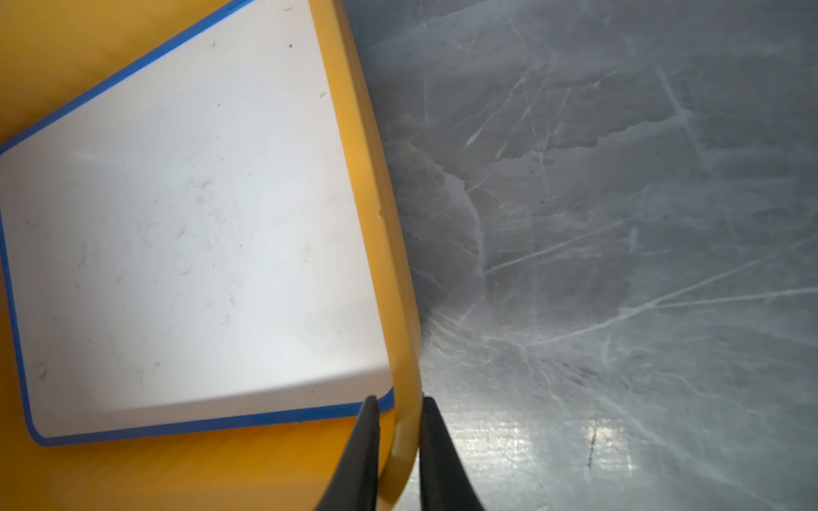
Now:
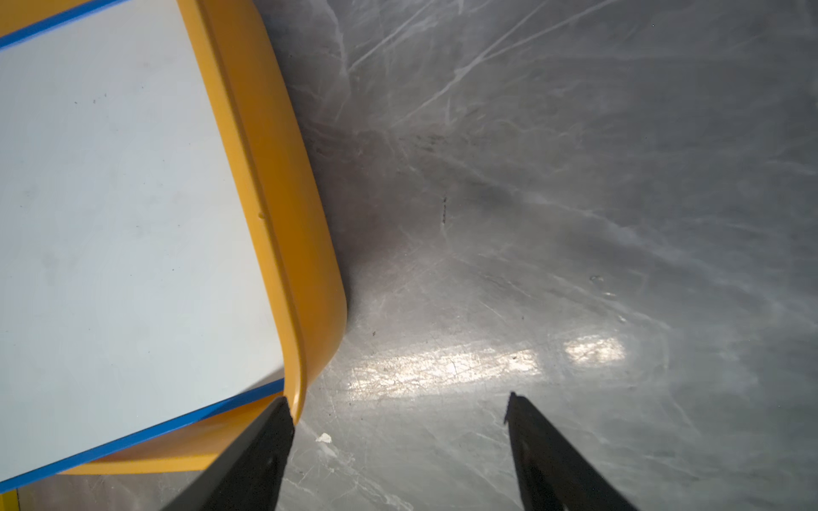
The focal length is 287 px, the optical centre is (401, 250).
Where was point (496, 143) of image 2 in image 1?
[664, 395]
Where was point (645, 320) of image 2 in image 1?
out of view
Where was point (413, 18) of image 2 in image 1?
[573, 240]
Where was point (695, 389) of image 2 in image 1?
out of view
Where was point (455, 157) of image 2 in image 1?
[609, 395]
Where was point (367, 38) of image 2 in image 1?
[513, 245]
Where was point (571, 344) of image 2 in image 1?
out of view
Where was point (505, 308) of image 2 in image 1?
out of view
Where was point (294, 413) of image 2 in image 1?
moved
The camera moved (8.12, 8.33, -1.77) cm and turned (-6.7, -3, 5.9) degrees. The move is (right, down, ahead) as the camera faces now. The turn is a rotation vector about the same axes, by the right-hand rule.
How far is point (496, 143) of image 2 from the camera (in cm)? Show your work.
Same point in image 1: (664, 395)
Lens distortion: small, but non-square pixels can throw off triangulation
Estimated depth ~ 14.5 cm
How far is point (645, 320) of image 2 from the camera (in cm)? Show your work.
Same point in image 1: out of view, so can't triangulate
Estimated depth ~ 13.5 cm
